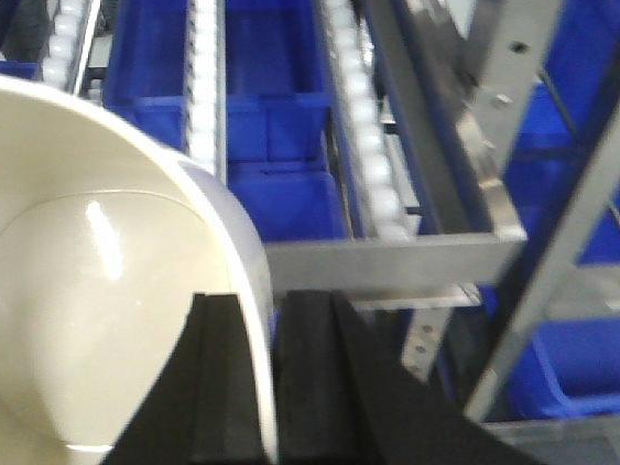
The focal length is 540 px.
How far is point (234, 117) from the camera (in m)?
0.827
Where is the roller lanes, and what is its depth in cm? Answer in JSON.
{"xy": [203, 56], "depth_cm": 54.5}
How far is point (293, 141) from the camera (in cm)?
88.3
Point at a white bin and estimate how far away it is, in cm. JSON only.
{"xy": [58, 301], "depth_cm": 17.5}
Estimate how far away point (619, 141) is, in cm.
42.2
